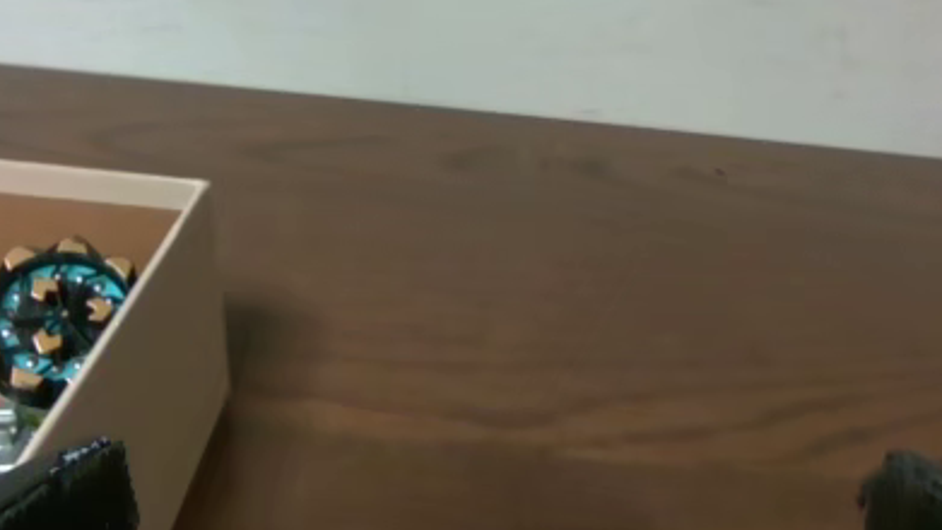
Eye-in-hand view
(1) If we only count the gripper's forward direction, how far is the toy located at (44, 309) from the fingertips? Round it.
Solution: The forward offset of the toy located at (44, 309) from the gripper's fingertips along the tool axis is 12 centimetres.
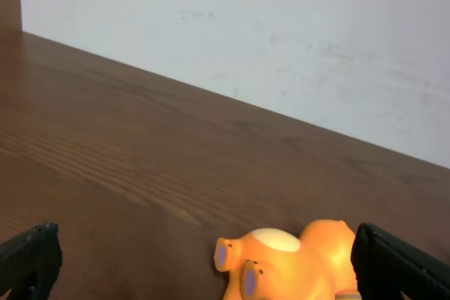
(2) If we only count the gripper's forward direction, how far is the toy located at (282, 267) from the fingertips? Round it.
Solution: The forward offset of the toy located at (282, 267) from the gripper's fingertips along the tool axis is 8 centimetres.
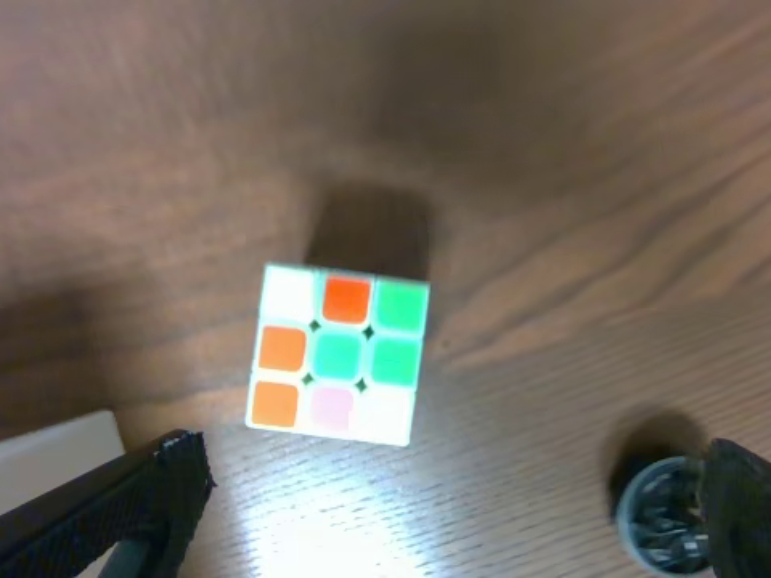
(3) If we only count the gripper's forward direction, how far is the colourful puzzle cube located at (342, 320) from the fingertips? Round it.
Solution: The forward offset of the colourful puzzle cube located at (342, 320) from the gripper's fingertips along the tool axis is 8 centimetres.
